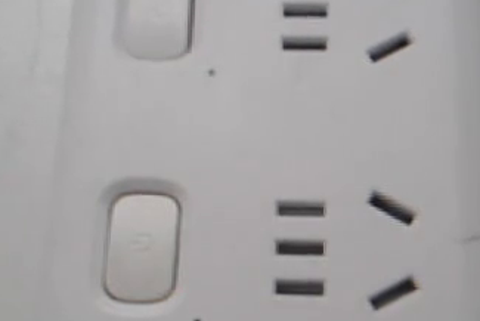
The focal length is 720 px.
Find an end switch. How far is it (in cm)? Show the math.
Location: (142, 243)
Edges: (137, 303), (145, 194)
Size in pixels = √((145 − 137)² + (303 − 194)²) = 109 px
True size ≈ 1.6 cm
Depth = focal length × true size ÷ size in pixels = 720 × 1.6 ÷ 109 = 10.6 cm
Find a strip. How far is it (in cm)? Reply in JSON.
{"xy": [262, 133], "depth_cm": 10.5}
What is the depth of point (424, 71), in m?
0.108
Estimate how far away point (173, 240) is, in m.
0.102
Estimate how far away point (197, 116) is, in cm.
10.6
